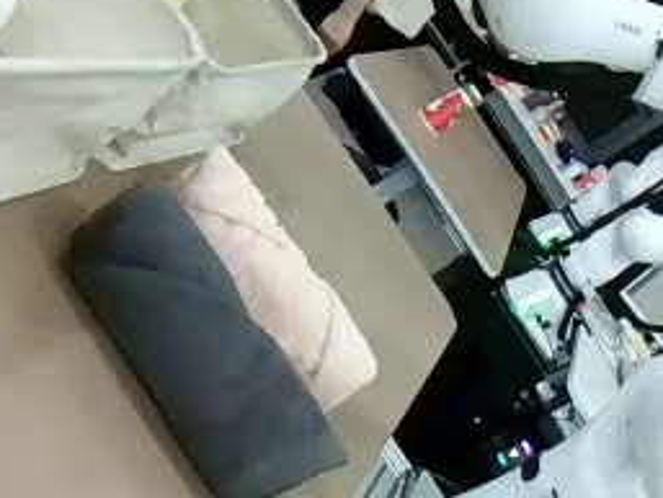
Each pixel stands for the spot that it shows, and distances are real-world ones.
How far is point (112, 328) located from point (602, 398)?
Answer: 196.6 cm.
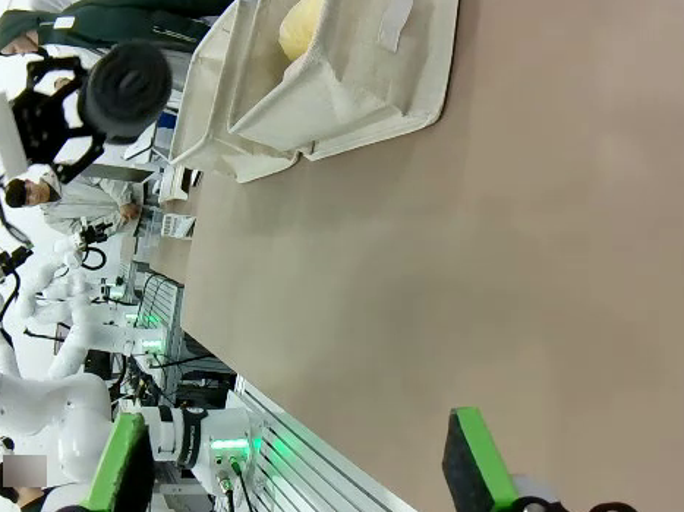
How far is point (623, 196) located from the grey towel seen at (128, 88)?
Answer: 39.0 cm.
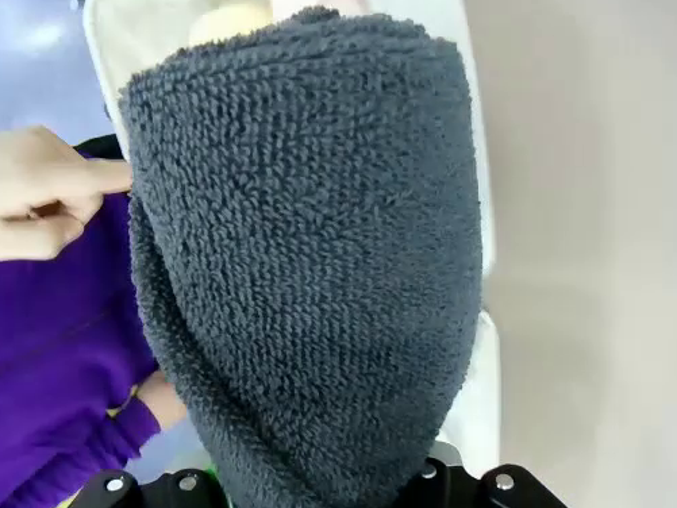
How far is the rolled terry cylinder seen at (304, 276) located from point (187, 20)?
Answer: 35.2 cm.
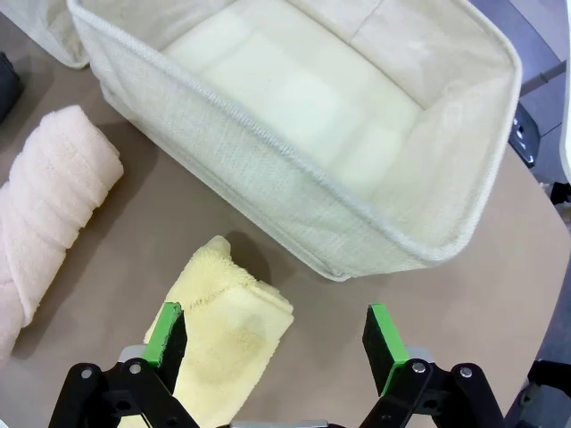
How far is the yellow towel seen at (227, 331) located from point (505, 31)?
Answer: 222.5 cm.
